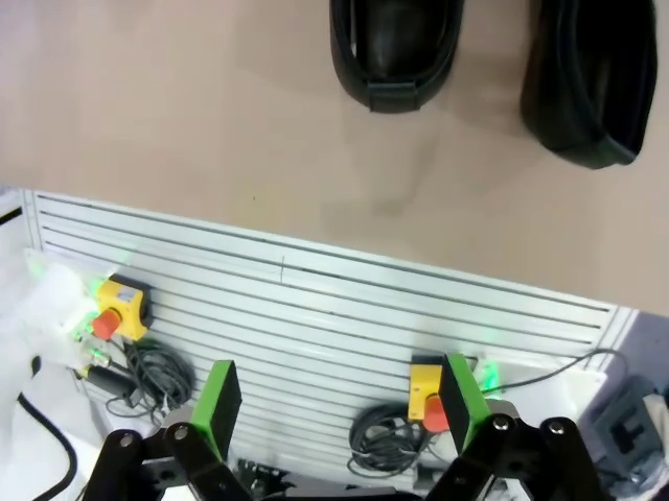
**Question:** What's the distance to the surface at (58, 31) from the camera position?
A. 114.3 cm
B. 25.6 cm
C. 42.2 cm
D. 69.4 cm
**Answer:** B. 25.6 cm

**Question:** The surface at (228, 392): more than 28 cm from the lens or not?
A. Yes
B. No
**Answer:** B. No

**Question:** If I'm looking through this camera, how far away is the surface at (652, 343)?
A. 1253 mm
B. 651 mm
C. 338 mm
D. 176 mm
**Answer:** A. 1253 mm

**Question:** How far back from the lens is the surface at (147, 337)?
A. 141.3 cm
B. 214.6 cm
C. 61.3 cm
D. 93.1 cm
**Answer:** C. 61.3 cm

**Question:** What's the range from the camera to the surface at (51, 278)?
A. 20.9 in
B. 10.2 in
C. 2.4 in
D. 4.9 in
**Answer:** A. 20.9 in

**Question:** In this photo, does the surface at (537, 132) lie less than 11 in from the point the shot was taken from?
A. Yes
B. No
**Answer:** A. Yes

